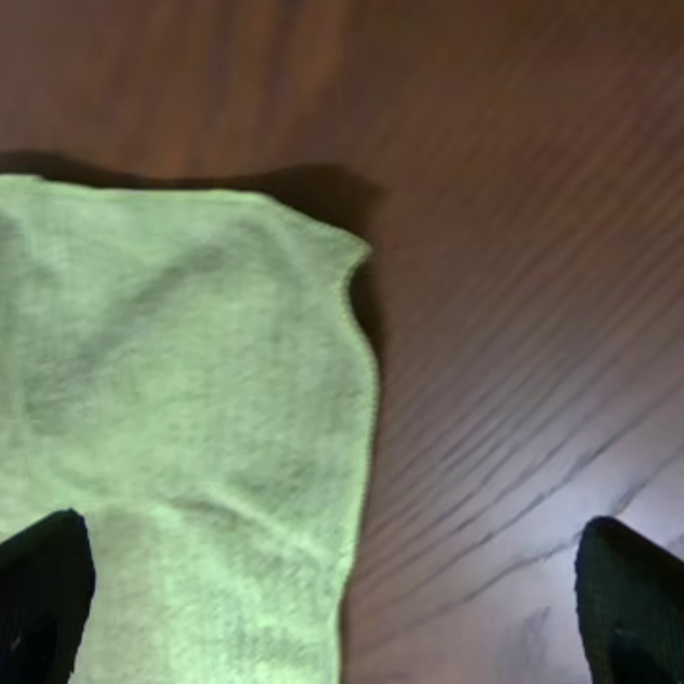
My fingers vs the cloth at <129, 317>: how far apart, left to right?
With respect to the gripper tips, the lateral displacement of the cloth at <129, 317> is 8.0 cm to the left.

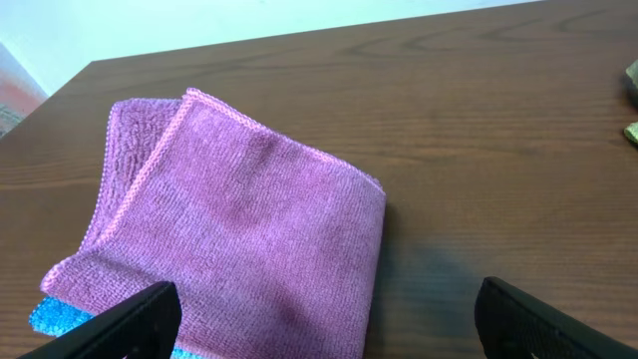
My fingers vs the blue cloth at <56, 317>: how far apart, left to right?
With respect to the gripper tips, the lateral displacement of the blue cloth at <56, 317> is 14.0 cm to the left.

